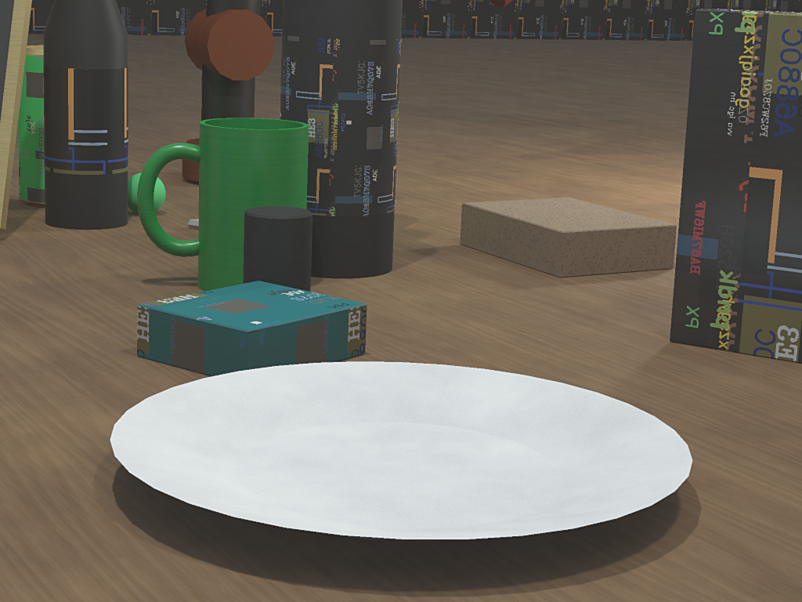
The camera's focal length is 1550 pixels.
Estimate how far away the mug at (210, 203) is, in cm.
92.3
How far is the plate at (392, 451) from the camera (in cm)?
58.4
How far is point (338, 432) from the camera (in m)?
0.654
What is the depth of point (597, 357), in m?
0.813
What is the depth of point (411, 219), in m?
1.225
